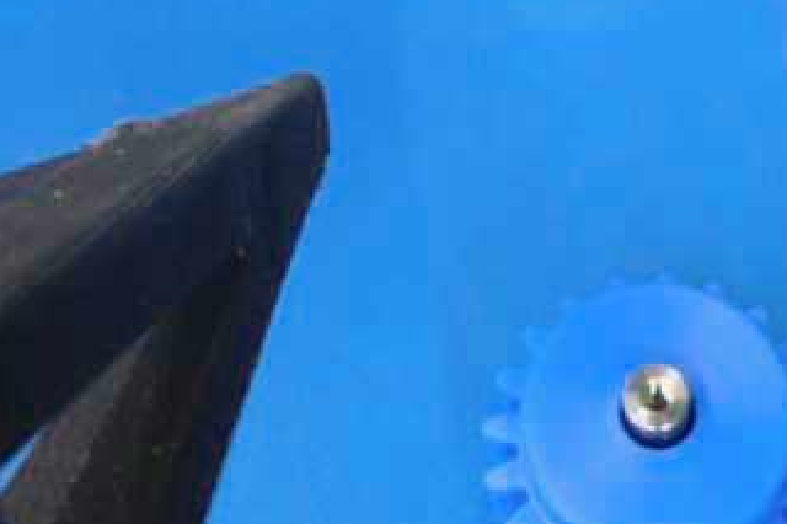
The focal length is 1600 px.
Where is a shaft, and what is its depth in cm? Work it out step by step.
Pixel: (652, 402)
Opposite edges: (657, 365), (657, 446)
Apparent span = 446 - 365 = 81 px
Actual span ≈ 1.4 cm
Depth = focal length * actual span / apparent span = 1600 * 1.4 / 81 = 27.7 cm
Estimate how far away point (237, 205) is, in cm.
13.2
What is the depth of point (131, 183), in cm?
11.8
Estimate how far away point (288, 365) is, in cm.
32.7
